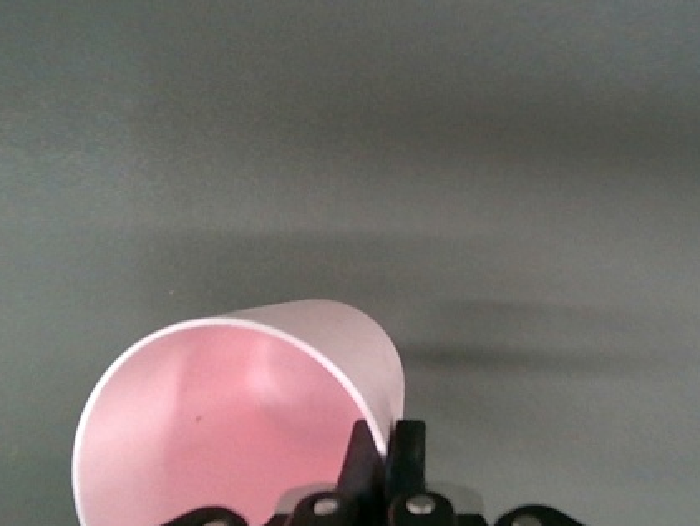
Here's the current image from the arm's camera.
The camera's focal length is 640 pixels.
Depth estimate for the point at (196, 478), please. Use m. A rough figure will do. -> 0.19 m
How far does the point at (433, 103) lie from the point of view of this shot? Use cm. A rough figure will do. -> 27 cm
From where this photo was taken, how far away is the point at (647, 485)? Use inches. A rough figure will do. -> 11 in
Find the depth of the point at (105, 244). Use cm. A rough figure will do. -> 31 cm
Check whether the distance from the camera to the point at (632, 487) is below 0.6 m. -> Yes
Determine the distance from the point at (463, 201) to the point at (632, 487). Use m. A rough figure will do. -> 0.15 m
